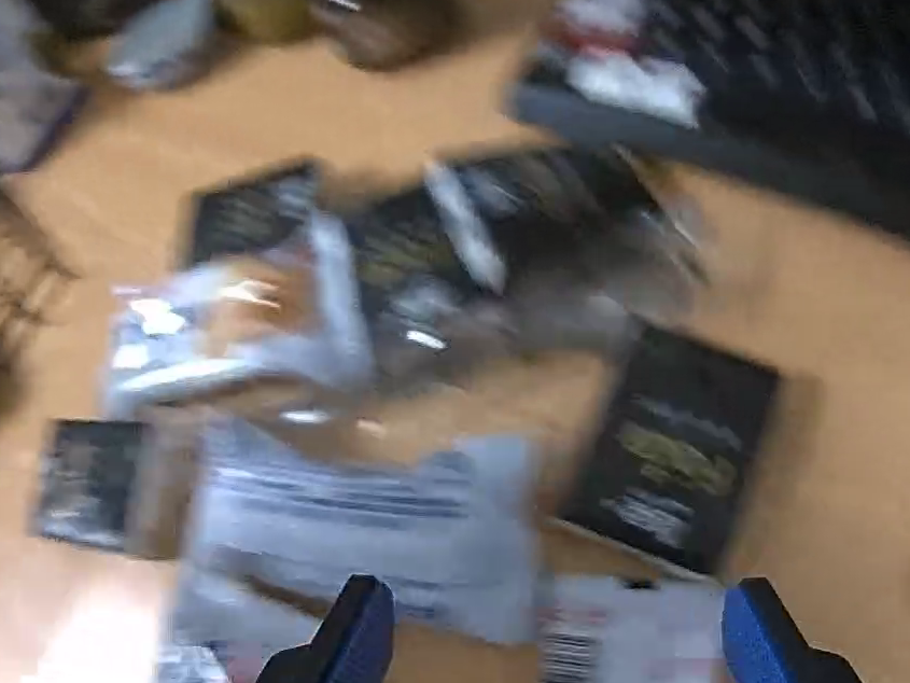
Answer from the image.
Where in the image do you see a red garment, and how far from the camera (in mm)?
I'd need a view that shows the red garment, and this one doesn't.

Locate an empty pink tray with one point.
No empty pink tray in view, so I can't say.

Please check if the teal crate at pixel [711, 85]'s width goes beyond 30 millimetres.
No teal crate in view, so I can't say.

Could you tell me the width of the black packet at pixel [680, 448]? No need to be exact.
Looks like 44 millimetres.

